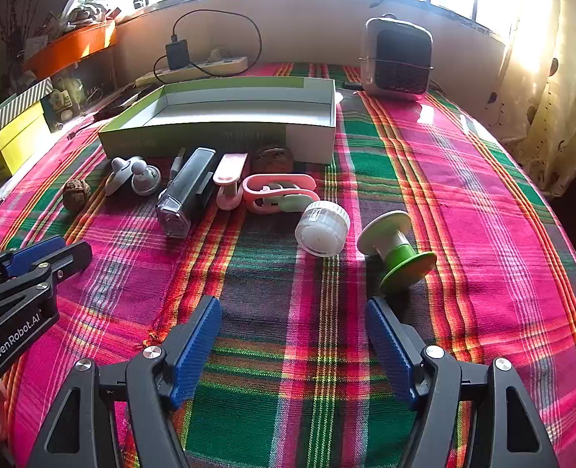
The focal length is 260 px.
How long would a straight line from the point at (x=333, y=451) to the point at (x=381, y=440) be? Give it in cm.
2.1 cm

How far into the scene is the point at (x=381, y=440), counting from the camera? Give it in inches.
3.0 in

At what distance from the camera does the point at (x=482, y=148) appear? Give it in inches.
10.0 in

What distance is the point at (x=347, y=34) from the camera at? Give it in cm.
44.4 cm

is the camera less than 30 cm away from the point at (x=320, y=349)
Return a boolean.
true

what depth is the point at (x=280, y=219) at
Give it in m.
0.163 m

